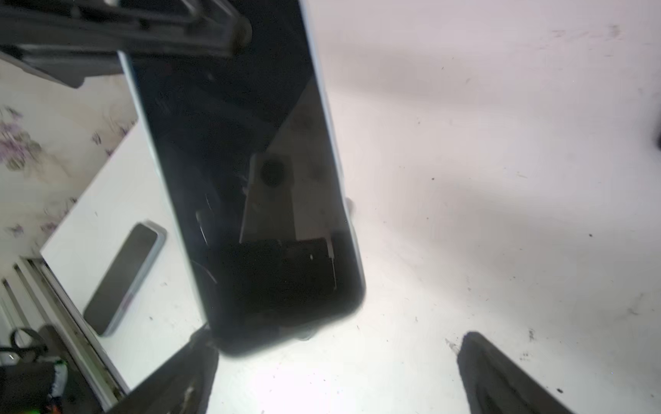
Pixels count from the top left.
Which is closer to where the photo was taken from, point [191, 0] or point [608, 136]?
point [191, 0]
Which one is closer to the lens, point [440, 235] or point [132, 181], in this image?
point [440, 235]
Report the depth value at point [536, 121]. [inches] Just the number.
10.9
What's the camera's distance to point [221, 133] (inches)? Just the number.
4.1
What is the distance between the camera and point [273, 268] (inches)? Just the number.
4.5
